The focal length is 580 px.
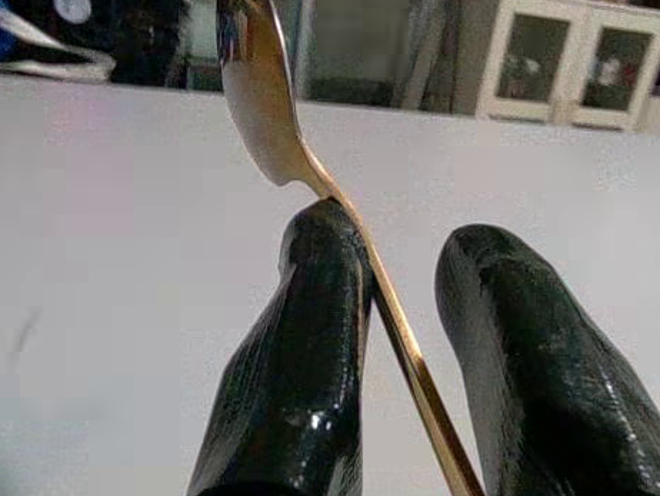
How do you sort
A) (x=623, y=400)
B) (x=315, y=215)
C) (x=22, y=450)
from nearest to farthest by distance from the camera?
(x=623, y=400) → (x=315, y=215) → (x=22, y=450)

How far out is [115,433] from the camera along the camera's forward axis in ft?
0.65

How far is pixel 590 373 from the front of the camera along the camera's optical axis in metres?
0.06

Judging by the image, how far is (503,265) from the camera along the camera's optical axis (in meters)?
0.08

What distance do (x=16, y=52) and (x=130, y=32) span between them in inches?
7.17

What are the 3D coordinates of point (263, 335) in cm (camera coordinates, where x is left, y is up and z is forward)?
(0.8, -1.0, 6.8)

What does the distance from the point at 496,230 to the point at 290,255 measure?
0.03 m

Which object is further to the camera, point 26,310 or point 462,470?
point 26,310

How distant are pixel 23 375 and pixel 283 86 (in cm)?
15.9

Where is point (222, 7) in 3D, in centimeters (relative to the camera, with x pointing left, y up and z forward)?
(2.4, 5.3, 12.4)

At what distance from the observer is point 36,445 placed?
0.19m

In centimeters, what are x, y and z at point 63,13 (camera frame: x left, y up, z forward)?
(36.7, 32.4, 79.2)

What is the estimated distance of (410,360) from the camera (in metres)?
0.09

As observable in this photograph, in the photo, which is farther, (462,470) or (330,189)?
(330,189)

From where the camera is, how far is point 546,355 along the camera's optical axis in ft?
0.21

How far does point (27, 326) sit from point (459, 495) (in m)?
0.21

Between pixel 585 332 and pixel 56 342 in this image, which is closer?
pixel 585 332

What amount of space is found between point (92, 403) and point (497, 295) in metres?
0.18

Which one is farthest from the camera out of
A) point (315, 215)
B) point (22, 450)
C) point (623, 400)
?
point (22, 450)

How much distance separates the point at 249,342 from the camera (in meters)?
0.07

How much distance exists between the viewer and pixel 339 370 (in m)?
0.06

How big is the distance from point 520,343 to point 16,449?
17.8 cm

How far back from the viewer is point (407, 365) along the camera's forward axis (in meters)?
0.10
